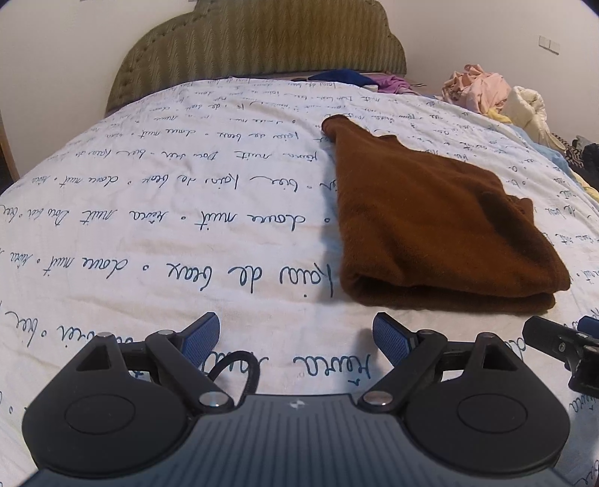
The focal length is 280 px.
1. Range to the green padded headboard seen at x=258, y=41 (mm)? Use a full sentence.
The green padded headboard seen at x=258, y=41 lies at roughly 1014 millimeters from the camera.
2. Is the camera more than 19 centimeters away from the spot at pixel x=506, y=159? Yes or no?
Yes.
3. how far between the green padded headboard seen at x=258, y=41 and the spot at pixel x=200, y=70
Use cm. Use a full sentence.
The real-world distance between the green padded headboard seen at x=258, y=41 and the spot at pixel x=200, y=70 is approximately 31.8 centimeters.
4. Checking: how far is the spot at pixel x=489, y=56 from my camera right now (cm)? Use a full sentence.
Measured from the camera, the spot at pixel x=489, y=56 is 134.3 centimeters away.
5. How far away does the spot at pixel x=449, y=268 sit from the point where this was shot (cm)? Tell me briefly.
The depth of the spot at pixel x=449, y=268 is 16.2 centimeters.
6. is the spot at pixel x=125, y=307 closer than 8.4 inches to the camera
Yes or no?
Yes.
